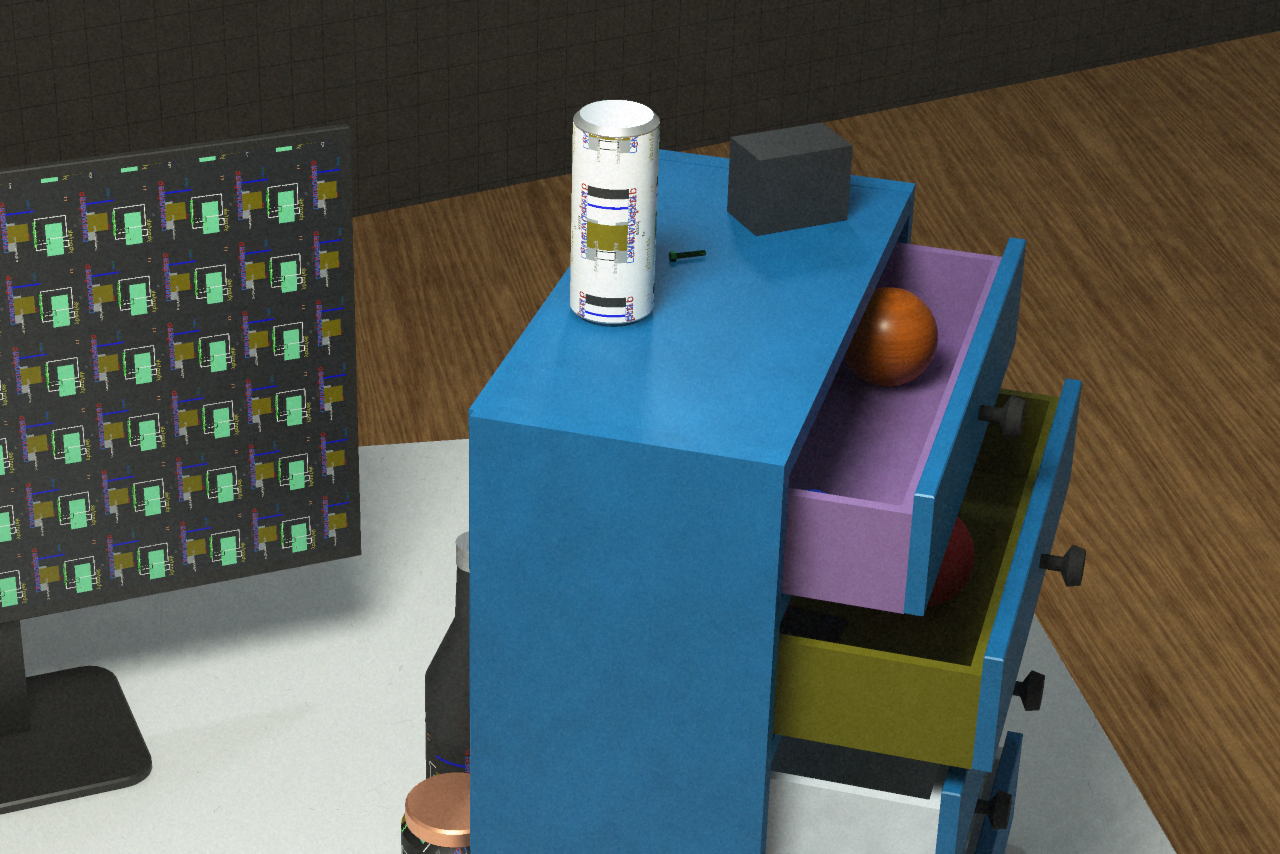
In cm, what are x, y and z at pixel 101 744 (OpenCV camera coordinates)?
(-43.3, 25.5, 214.8)

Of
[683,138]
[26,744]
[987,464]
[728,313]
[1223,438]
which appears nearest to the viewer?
[728,313]

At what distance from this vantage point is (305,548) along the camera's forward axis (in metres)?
2.17

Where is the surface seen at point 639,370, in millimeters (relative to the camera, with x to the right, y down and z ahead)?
(0, -34, 1624)

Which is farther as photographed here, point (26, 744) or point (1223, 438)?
point (1223, 438)

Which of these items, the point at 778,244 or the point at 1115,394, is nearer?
the point at 778,244

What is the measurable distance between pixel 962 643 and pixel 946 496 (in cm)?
17.1

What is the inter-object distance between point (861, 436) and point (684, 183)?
237 millimetres

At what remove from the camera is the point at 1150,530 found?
3720 millimetres

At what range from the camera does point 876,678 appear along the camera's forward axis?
1.61 metres

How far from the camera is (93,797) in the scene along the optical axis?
6.899ft

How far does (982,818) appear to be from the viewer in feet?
6.46

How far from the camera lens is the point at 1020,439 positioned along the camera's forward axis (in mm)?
1914

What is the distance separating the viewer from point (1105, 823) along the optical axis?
2.11m

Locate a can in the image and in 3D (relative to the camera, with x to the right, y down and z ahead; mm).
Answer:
[614,212], at (-16, -131, 1632)

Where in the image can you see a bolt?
(676, 256)

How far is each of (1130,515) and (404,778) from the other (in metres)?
1.85

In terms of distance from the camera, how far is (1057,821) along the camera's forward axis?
2110mm

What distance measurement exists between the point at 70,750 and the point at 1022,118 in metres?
3.24
